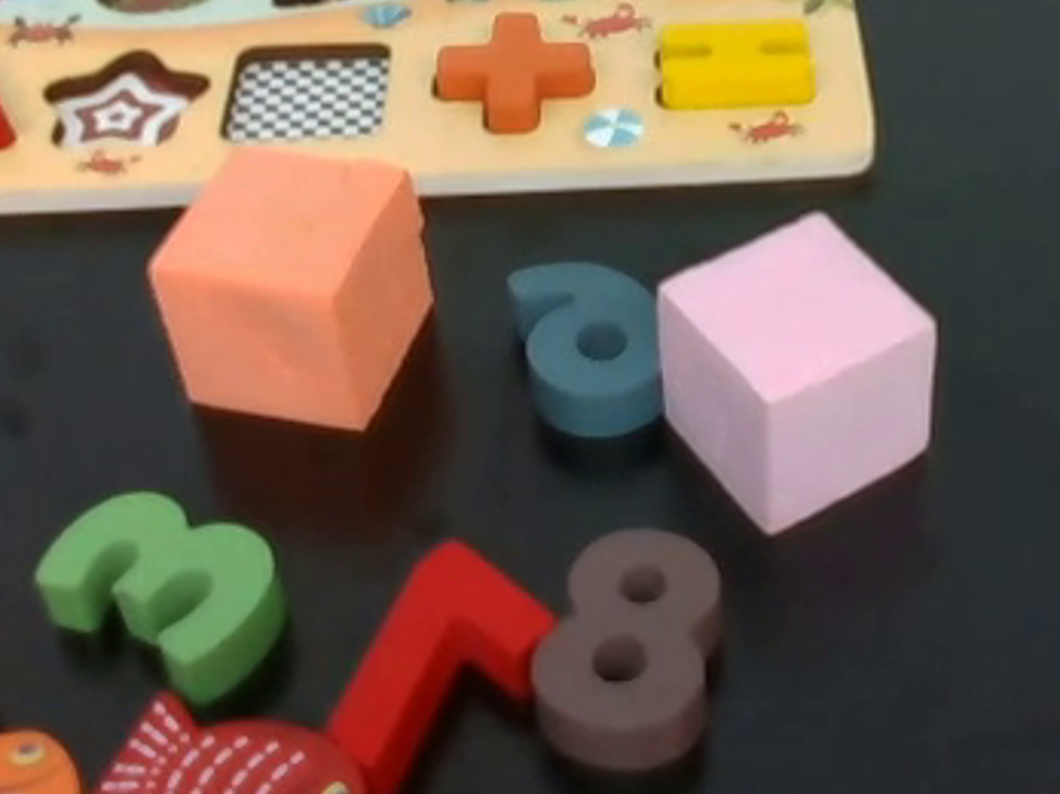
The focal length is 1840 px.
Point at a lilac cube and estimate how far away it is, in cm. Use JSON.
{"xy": [798, 355], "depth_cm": 33.5}
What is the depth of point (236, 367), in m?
0.363
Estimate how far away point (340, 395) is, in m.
0.362
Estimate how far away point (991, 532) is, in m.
0.350
